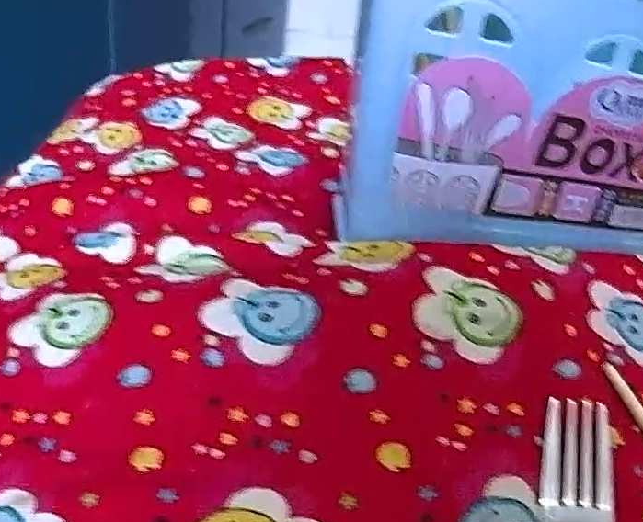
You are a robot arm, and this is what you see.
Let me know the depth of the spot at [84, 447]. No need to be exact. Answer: It's 157 mm away.
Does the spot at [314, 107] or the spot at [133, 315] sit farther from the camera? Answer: That would be the spot at [314, 107].
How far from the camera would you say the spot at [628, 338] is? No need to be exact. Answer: The camera is 207 mm from the spot at [628, 338].
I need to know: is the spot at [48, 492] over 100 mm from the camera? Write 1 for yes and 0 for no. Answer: 1
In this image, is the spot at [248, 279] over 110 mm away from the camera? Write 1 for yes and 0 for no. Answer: 1
